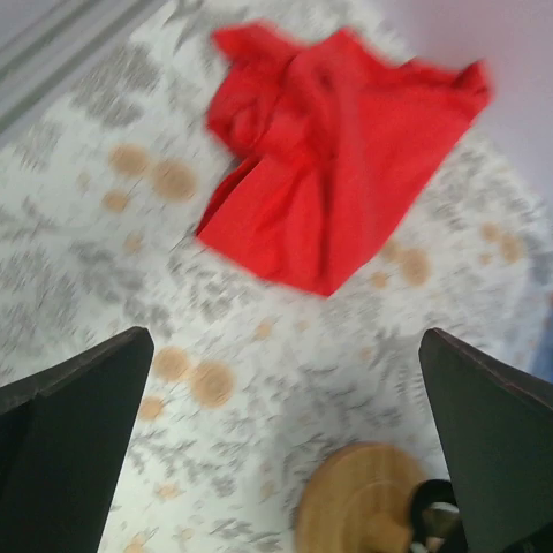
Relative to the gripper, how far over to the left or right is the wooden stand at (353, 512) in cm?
Roughly 5.6 centimeters right for the wooden stand.

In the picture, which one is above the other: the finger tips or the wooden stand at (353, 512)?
In the picture, the finger tips are above the wooden stand at (353, 512).

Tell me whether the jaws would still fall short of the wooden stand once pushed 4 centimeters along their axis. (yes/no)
No

